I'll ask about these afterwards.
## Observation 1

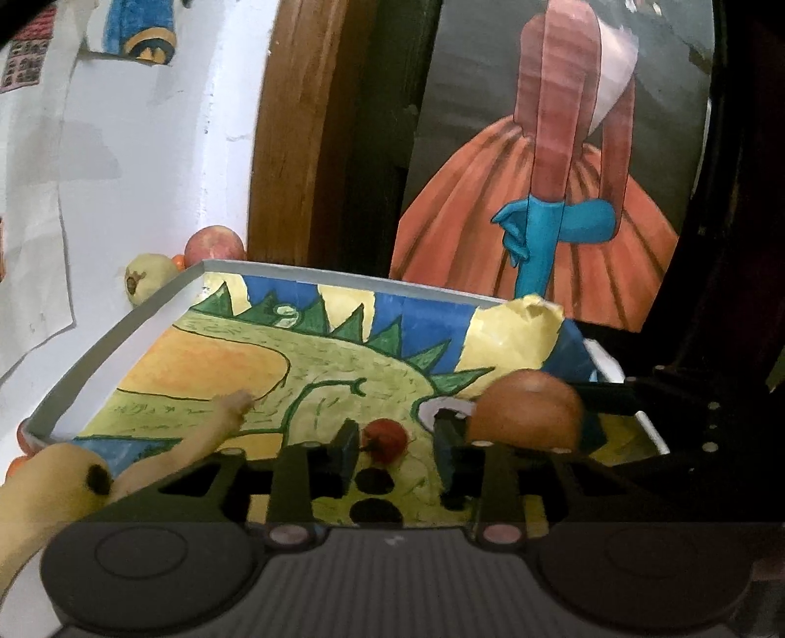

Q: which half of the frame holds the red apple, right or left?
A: left
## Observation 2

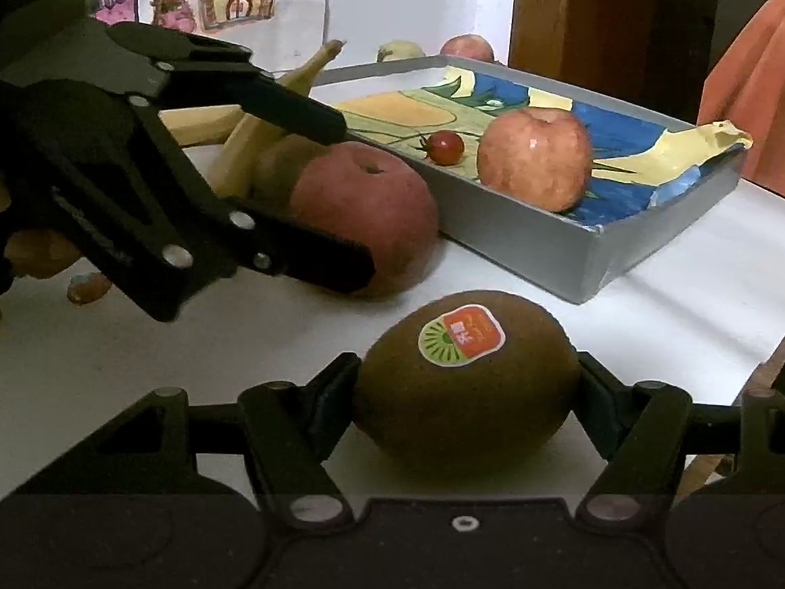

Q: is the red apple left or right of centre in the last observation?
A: right
